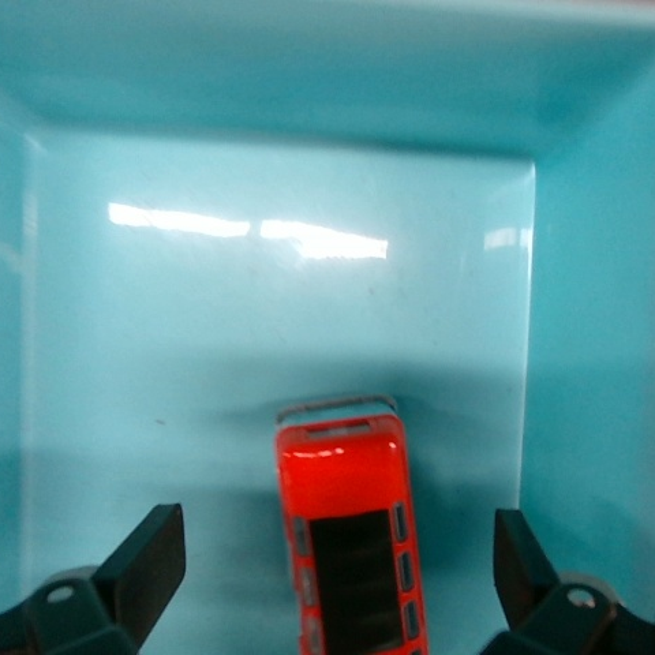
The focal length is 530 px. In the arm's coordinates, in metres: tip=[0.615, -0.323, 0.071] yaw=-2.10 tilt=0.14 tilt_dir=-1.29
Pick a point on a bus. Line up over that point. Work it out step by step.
Bus: pixel (348, 539)
Going straight down, the gripper lands at: (341, 502)
Gap right in the image ≈ 0.002 m
Gap up in the image ≈ -0.014 m
Image right, in the arm's axes = (cos(yaw), sin(yaw)) = (cos(-2.10), sin(-2.10)) = (-0.505, -0.863)
Image up, in the arm's axes = (-sin(yaw), cos(yaw)) = (0.863, -0.505)
Move = gap right × image right + gap up × image up = 0.002 × (-0.505, -0.863) + (-0.014) × (0.863, -0.505) = (-0.013, 0.005) m
Target = tip + move = (0.615, -0.323) + (-0.013, 0.005) = (0.602, -0.318) m
Length of the move = √((-0.013)² + 0.005²) = 0.014 m
Already lined up (within 0.02 m)? 0.014 < 0.02, so yes
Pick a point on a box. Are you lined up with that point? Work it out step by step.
Box: pixel (607, 328)
Going straight down, the gripper lands at: (341, 502)
Gap right in the image ≈ 0.088 m
Gap up in the image ≈ 0.058 m
Image right, in the arm's axes = (cos(yaw), sin(yaw)) = (cos(-2.10), sin(-2.10)) = (-0.505, -0.863)
Image up, in the arm's axes = (-sin(yaw), cos(yaw)) = (0.863, -0.505)
Move = gap right × image right + gap up × image up = 0.088 × (-0.505, -0.863) + 0.058 × (0.863, -0.505) = (0.006, -0.105) m
Target = tip + move = (0.615, -0.323) + (0.006, -0.105) = (0.621, -0.428) m
Length of the move = √(0.006² + (-0.105)²) = 0.105 m
Lined up (within 0.02 m)? 0.105 ≥ 0.02, so no
